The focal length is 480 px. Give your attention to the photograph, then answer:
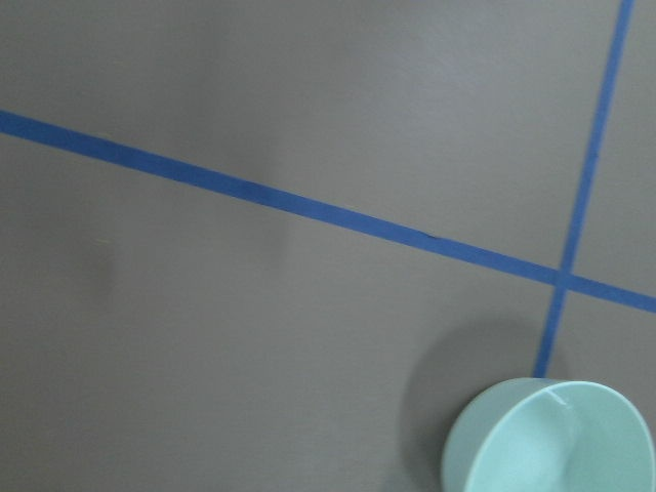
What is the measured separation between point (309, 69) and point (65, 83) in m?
0.119

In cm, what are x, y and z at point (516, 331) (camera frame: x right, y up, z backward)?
(11.5, -5.1, -29.1)

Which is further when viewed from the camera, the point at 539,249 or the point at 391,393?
the point at 539,249

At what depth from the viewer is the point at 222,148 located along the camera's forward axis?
243mm

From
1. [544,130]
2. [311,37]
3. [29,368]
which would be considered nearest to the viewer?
[29,368]

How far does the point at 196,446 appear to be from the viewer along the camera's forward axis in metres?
0.243

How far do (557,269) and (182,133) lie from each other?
235 mm

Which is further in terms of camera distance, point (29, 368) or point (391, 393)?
point (391, 393)

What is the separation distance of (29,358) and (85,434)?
1.78 inches

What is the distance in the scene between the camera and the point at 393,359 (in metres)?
0.270

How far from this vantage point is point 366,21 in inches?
10.27

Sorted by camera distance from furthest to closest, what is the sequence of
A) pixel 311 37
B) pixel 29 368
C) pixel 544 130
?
pixel 544 130
pixel 311 37
pixel 29 368

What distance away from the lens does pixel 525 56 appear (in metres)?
0.287

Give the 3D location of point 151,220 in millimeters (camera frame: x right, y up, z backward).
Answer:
(-87, 13, -235)

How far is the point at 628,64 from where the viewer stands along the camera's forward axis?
0.307 meters

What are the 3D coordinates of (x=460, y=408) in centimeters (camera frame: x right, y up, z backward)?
(7.9, -9.5, -28.2)

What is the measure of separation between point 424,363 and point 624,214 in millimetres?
167

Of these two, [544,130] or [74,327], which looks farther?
[544,130]

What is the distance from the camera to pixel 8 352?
0.724ft

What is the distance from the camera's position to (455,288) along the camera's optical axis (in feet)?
0.916

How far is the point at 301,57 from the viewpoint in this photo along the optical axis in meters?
0.252

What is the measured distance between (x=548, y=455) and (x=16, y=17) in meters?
0.374

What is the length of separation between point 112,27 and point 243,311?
0.153 meters
